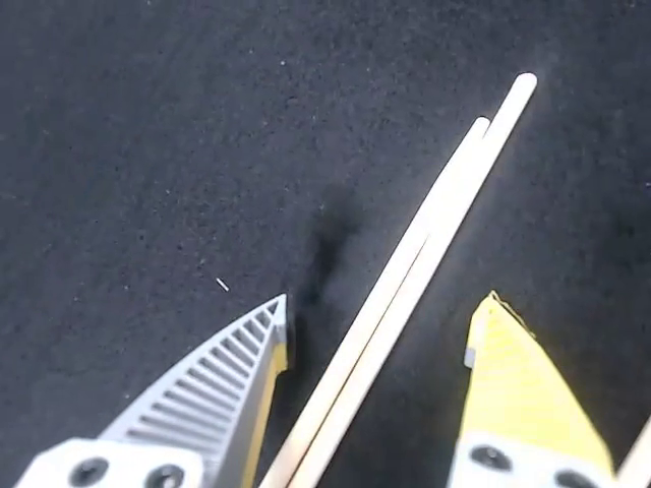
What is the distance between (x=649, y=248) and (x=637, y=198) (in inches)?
0.57

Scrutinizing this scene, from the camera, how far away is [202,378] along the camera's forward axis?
0.097 meters

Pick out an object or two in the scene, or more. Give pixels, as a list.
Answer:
- black table (154, 122)

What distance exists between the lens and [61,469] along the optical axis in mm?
70

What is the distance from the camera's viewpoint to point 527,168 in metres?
0.143

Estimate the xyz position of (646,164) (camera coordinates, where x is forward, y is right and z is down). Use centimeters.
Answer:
(12.9, 9.3, -2.1)

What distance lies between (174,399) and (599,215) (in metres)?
0.125

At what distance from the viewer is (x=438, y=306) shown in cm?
14.0

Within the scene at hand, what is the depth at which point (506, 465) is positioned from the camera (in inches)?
2.90

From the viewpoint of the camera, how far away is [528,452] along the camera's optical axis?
75mm

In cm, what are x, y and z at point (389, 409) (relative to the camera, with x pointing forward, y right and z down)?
(13.7, 2.2, 5.1)

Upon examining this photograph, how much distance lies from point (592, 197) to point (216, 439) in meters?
0.122

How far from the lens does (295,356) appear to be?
0.482ft

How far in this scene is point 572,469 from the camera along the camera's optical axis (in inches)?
2.87
